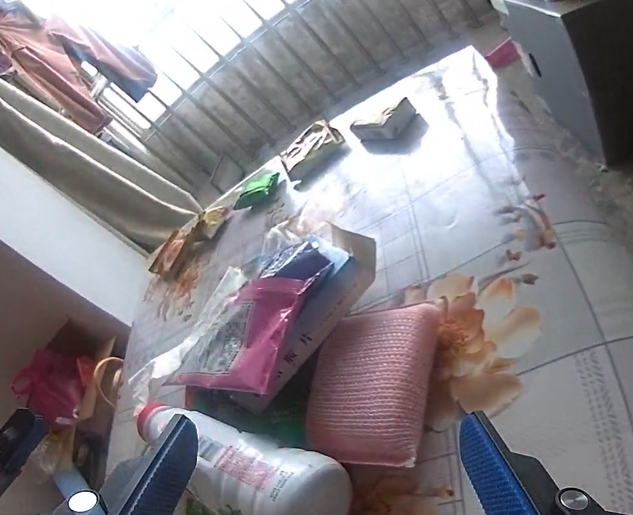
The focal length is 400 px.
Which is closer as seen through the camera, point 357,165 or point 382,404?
point 382,404

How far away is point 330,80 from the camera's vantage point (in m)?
1.974

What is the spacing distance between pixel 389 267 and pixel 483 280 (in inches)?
3.26

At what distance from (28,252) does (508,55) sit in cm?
174.6

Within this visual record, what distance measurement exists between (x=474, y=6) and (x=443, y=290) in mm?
1993

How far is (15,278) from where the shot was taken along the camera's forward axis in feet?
3.014

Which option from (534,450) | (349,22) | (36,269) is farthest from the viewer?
(349,22)

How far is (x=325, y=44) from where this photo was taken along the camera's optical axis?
183.3 centimetres

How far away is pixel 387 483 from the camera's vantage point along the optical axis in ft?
0.637

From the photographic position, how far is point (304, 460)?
18.3cm

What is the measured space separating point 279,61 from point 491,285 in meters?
2.001

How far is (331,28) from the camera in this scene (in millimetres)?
1765

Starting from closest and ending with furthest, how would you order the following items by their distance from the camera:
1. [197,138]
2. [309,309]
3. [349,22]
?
[309,309]
[349,22]
[197,138]

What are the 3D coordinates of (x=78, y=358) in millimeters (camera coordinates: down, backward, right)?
(292, -1078, -767)

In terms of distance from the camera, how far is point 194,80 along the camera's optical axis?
1951mm

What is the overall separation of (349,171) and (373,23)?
5.600 feet

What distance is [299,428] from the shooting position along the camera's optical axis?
0.240 metres

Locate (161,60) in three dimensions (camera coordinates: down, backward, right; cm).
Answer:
(-108.9, -184.6, -83.0)

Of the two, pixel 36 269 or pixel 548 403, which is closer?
pixel 548 403

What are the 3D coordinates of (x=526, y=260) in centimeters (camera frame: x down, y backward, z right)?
(-0.2, -22.0, 12.9)

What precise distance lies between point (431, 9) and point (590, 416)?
6.711 ft

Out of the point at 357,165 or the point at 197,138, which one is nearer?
the point at 357,165

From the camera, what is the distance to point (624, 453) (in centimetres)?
12.1
